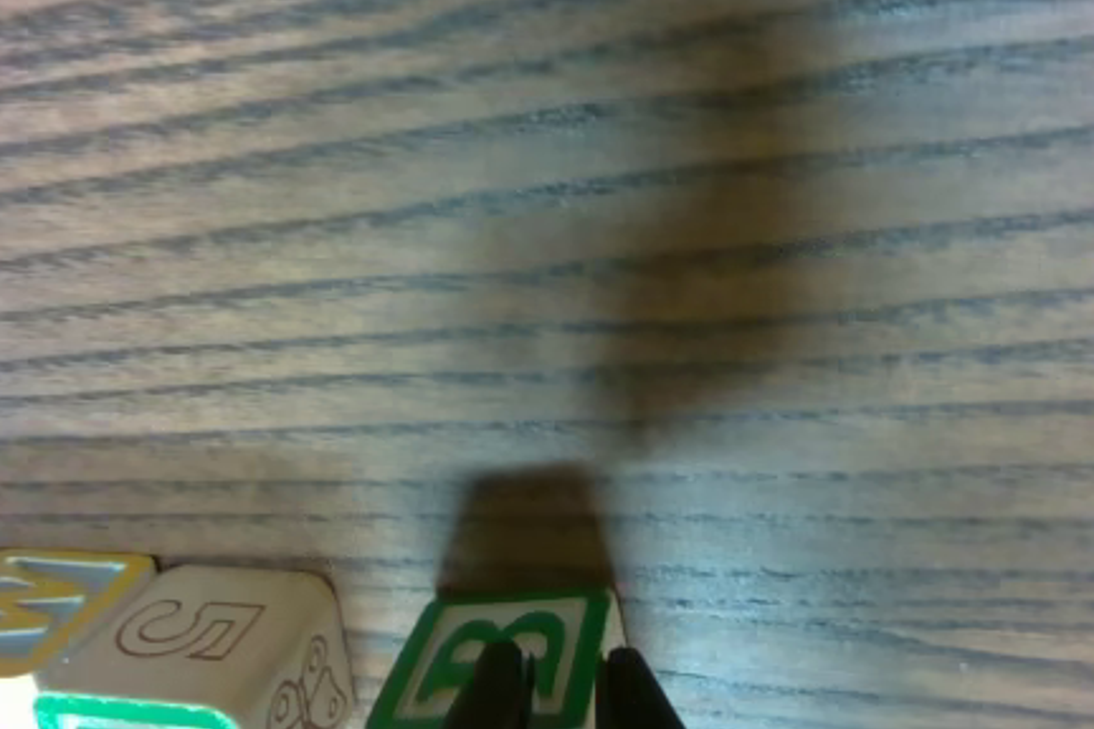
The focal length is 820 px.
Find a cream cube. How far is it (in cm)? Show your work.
Location: (198, 707)
Endpoints: (39, 706), (350, 706)
Size in the image = 350 - 39 = 311 px
Physical size ≈ 4.4 cm
Depth = focal length · physical size / size in the image = 820 · 4.4 / 311 = 11.6 cm
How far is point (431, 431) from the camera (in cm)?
12.0
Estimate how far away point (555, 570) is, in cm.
12.6
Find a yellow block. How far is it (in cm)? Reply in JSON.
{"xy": [18, 608], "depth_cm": 12.3}
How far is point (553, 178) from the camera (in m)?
0.104
